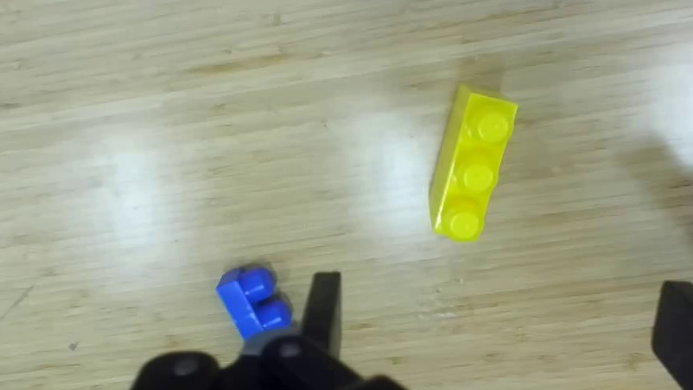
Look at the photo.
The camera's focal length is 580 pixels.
The distance from the camera to pixel (93, 24) is 17.9 inches.
Between pixel (219, 297) and pixel (217, 226), the distance is 2.6 inches.
Pixel (352, 215) is at a depth of 18.6 inches.
